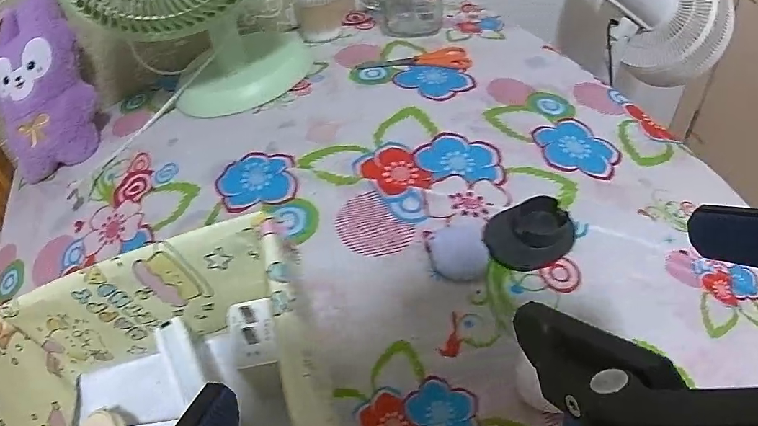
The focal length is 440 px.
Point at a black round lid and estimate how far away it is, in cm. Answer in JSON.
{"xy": [530, 231], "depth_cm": 29.6}
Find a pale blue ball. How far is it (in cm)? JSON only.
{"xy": [458, 251], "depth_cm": 29.8}
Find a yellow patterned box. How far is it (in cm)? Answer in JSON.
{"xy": [314, 399], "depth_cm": 16.1}
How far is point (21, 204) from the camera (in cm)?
38.7
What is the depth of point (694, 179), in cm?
34.4
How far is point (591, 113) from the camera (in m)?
0.400
